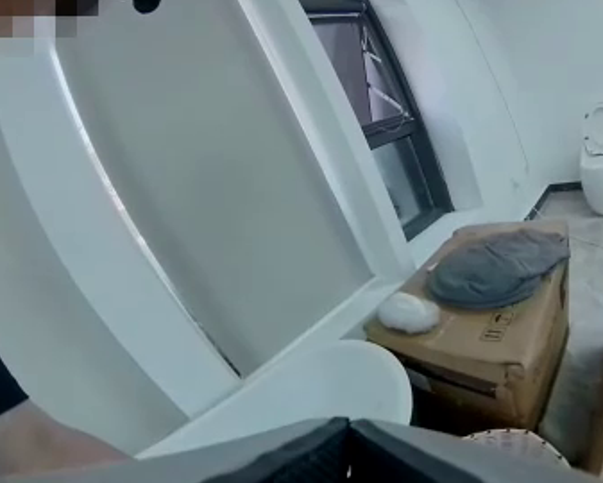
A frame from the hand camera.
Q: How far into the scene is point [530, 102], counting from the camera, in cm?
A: around 199.9 cm
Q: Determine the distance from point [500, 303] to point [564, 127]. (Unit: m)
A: around 2.641 m
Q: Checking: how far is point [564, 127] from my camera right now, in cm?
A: around 182.2 cm
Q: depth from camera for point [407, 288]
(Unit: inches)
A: around 35.5 in
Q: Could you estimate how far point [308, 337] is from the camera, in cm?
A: around 115.1 cm
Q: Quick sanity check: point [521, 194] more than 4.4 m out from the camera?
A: no
